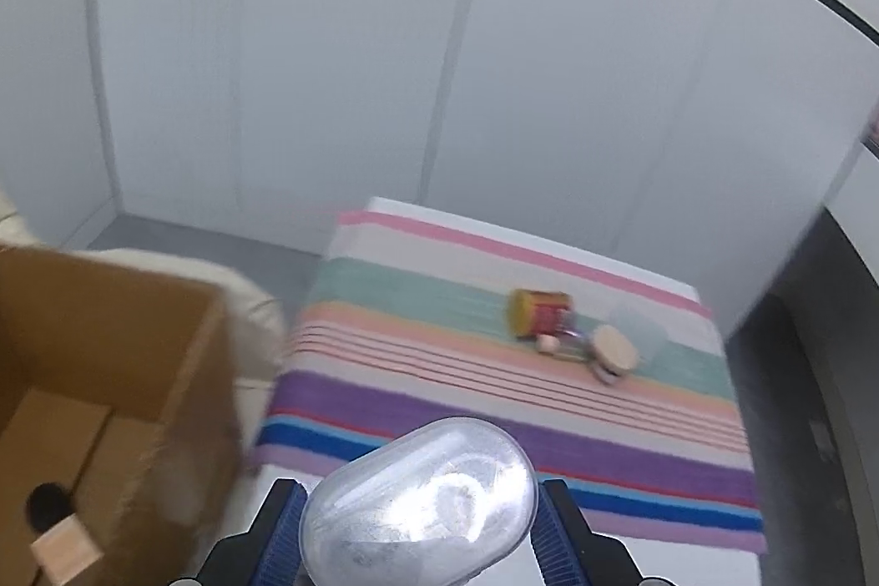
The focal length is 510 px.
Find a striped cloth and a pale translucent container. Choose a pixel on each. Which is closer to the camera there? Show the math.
Striped cloth: at (402, 339), depth ~ 56.6 cm
Pale translucent container: at (416, 516), depth ~ 12.0 cm
Comparison: 12.0 < 56.6
Answer: pale translucent container
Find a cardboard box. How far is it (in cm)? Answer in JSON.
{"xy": [32, 366], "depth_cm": 44.0}
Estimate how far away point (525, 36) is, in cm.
79.5
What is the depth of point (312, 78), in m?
0.936
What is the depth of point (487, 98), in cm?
91.0
